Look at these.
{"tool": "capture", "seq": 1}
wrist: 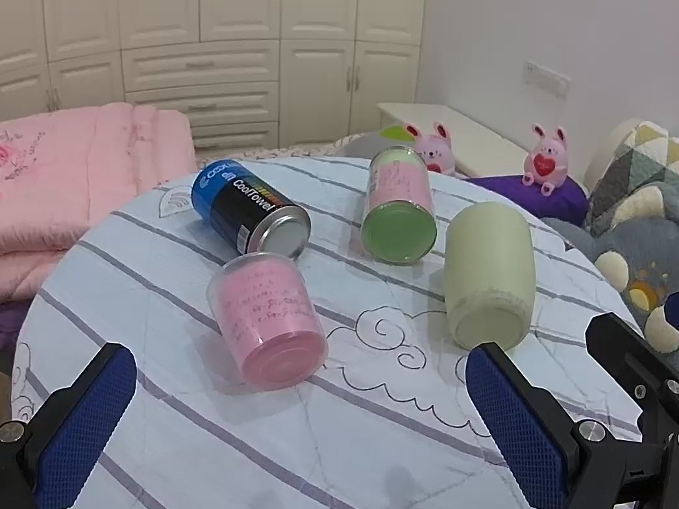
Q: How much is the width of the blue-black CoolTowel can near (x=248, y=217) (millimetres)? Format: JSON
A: {"result_mm": 61}
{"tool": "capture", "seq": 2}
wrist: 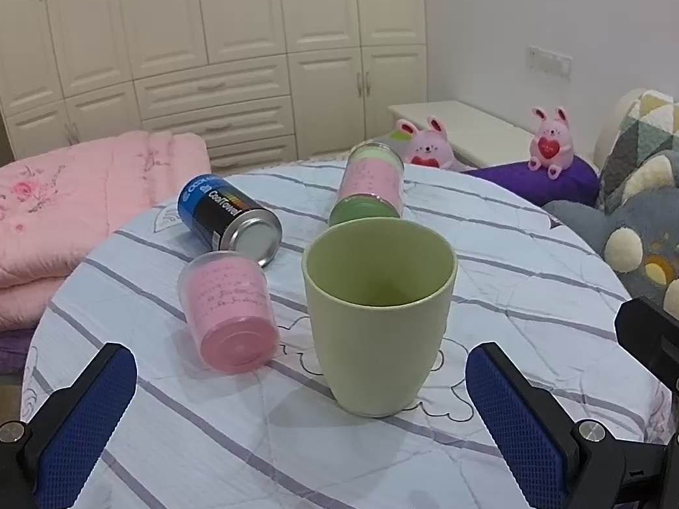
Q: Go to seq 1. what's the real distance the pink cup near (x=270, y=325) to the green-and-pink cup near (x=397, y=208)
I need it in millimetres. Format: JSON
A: {"result_mm": 164}
